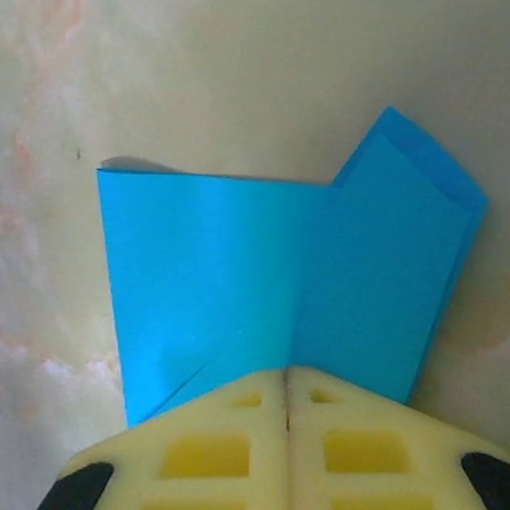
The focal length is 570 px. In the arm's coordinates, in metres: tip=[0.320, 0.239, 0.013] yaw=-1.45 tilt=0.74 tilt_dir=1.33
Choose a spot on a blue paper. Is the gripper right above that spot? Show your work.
Blue paper: pixel (240, 275)
Spot straight below the gripper: (297, 387)
Offset right in the picture ≈ -0.011 m
Offset up in the picture ≈ 0.018 m
Picture right, in the arm's axes = (cos(yaw), sin(yaw)) = (cos(-1.45), sin(-1.45)) = (0.121, -0.993)
Picture up, in the arm's axes = (-sin(yaw), cos(yaw)) = (0.993, 0.121)
Move = offset right * picture right + offset up * picture up = -0.011 * (0.121, -0.993) + 0.018 * (0.993, 0.121) = (0.017, 0.013) m
New position = tip + move = (0.320, 0.239) + (0.017, 0.013) = (0.337, 0.252) m
Length of the move = sqrt(0.017^2 + 0.013^2) = 0.021 m
Lined up (within 0.02 m)? 0.021 >= 0.02, so no
